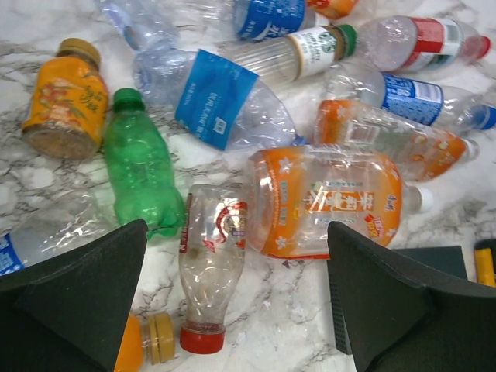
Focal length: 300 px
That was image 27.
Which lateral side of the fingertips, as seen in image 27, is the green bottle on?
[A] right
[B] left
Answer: [B] left
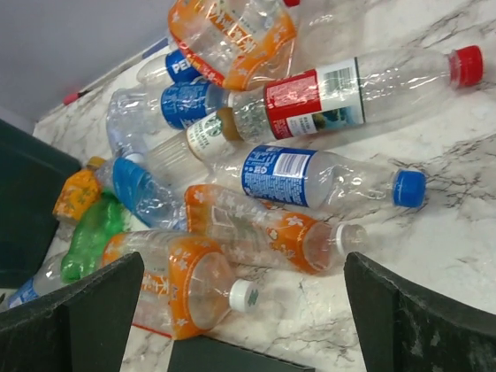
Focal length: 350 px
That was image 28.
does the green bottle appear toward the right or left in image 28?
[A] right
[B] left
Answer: [B] left
